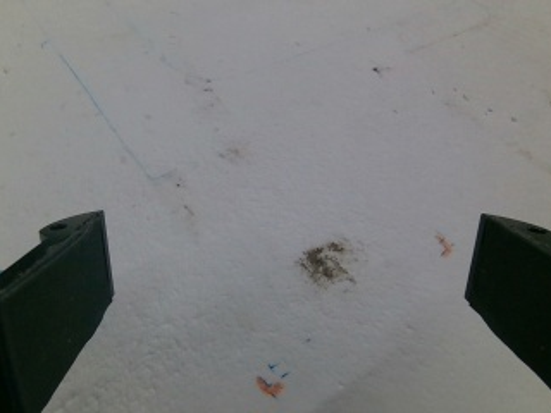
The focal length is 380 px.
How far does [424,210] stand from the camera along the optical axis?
0.610 ft

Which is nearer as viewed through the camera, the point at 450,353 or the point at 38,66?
the point at 450,353

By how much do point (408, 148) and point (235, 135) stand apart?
9.8cm

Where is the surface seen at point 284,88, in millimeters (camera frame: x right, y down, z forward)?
(6, -75, 238)

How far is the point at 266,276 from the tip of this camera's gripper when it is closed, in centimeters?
4.4

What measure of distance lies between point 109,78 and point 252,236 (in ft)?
0.469

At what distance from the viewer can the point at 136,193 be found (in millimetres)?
170

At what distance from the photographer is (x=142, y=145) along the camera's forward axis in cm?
19.0

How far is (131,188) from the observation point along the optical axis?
17.2cm

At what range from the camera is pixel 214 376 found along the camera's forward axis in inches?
4.94

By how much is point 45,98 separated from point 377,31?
0.252 m

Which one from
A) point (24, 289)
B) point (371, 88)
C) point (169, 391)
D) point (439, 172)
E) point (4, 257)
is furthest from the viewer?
point (371, 88)

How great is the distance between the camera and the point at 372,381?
13.2 centimetres

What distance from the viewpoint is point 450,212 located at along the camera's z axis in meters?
0.188

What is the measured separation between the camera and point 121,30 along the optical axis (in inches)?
10.26

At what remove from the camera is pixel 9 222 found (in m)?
0.151

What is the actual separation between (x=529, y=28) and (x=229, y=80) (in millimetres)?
294

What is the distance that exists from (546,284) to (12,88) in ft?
0.845

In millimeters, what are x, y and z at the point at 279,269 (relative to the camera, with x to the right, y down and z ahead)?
(1, 26, 155)

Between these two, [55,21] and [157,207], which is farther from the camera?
[55,21]

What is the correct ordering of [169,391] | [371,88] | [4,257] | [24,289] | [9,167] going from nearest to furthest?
1. [24,289]
2. [169,391]
3. [4,257]
4. [9,167]
5. [371,88]

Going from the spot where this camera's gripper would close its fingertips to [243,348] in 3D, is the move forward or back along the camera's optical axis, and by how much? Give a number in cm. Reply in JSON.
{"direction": "forward", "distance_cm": 1.9}

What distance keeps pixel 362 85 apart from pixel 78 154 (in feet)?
0.590

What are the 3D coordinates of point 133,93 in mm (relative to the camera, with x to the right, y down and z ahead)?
(-84, -67, 216)

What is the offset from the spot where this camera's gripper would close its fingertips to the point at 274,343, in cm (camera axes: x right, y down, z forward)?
(-0.3, 4.2, 2.1)

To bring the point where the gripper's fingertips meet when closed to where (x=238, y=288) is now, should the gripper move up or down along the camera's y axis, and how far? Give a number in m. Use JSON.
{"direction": "down", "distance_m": 0.025}

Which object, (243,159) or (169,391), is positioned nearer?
(169,391)
